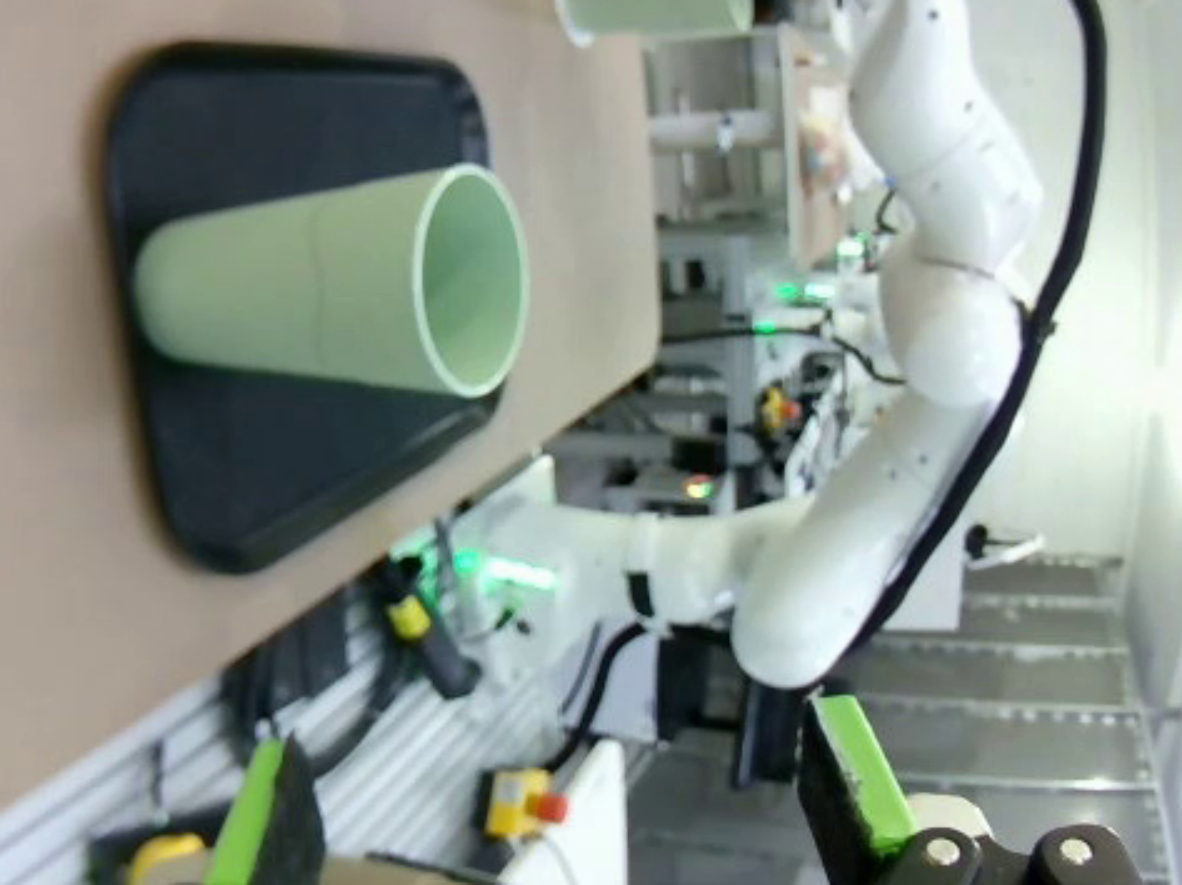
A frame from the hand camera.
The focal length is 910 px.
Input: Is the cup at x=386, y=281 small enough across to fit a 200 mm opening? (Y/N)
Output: Y
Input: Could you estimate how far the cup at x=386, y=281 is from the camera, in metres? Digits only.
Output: 0.307
